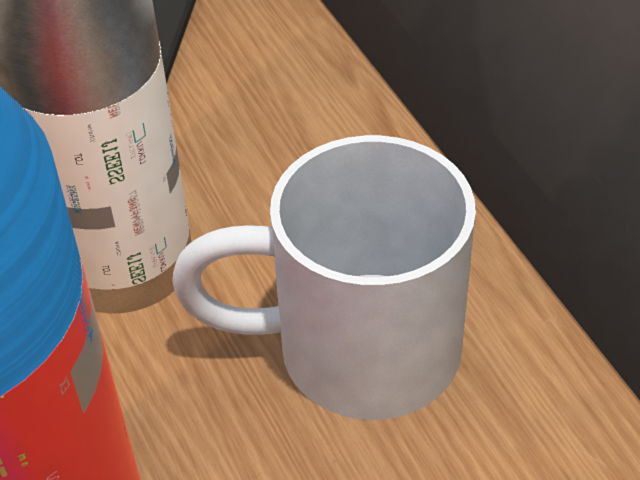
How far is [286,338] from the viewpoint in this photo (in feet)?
1.443

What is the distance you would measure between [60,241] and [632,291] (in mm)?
339

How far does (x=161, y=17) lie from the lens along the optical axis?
0.591 metres

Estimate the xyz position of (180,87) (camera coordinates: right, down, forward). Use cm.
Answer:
(-6.5, -7.1, 56.8)

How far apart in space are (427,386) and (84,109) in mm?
155

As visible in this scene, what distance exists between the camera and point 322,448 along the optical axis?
17.14 inches

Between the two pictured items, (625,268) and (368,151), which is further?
(625,268)

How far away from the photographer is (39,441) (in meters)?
0.292

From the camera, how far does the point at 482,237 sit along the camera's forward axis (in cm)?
50.1

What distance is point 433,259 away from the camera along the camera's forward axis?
0.460m

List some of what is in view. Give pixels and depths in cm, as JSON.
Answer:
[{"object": "mug", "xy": [359, 233], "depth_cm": 46.5}]

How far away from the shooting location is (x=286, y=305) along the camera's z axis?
1.385 feet

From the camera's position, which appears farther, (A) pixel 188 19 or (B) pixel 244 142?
(A) pixel 188 19

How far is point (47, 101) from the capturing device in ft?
1.302

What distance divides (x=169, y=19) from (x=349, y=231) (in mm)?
184

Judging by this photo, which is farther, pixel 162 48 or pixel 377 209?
pixel 162 48

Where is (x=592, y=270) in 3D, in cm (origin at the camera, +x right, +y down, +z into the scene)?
(12.9, 1.4, 57.5)

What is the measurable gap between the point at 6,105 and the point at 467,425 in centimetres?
23.7
